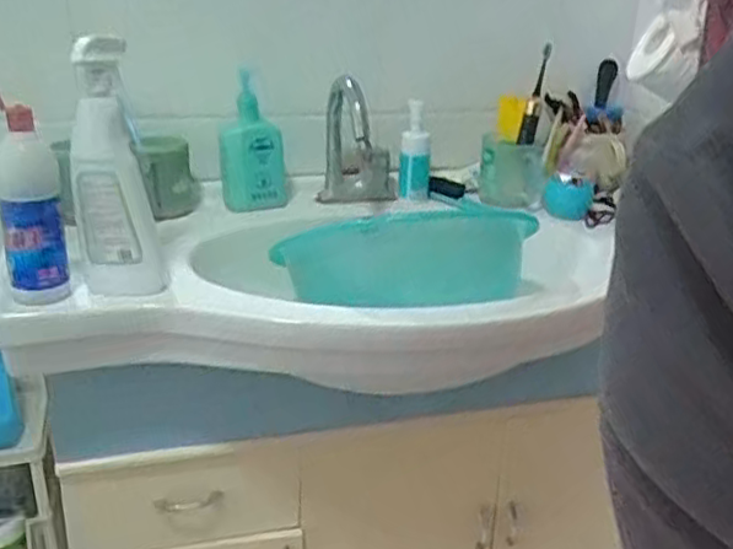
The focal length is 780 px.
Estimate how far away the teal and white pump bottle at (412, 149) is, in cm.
116.6
